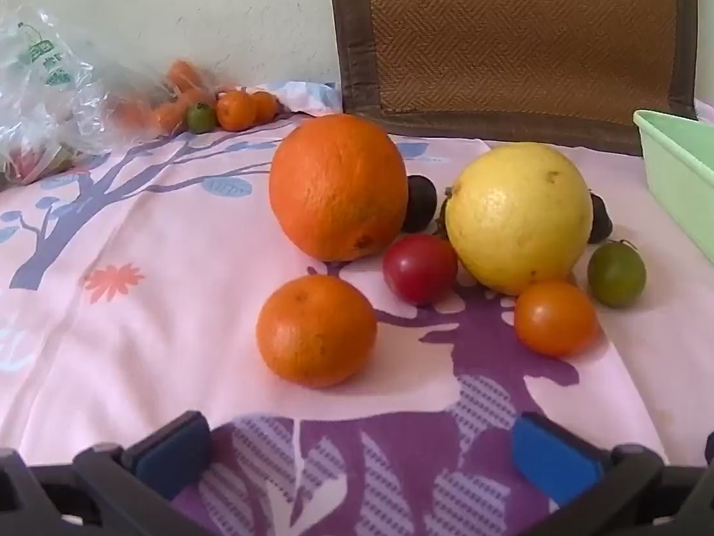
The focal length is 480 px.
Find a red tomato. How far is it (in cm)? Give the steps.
Pixel: (418, 263)
Opposite edges: (383, 269), (456, 269)
Apparent size = 456 - 383 = 73 px
Physical size ≈ 3.0 cm
Distance = focal length · physical size / apparent size = 480 · 3.0 / 73 = 19.7 cm
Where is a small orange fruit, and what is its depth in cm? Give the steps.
Pixel: (317, 327)
Opposite edges: (259, 313), (373, 347)
Apparent size = √((373 - 259)² + (347 - 313)²) = 119 px
Physical size ≈ 4.0 cm
Distance = focal length · physical size / apparent size = 480 · 4.0 / 119 = 16.1 cm
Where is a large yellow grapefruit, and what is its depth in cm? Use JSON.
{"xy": [519, 207], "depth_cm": 16.9}
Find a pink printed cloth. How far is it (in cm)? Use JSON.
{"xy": [84, 307], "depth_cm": 19.9}
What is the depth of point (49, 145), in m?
0.33
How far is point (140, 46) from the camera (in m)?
0.42
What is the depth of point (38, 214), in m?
0.28
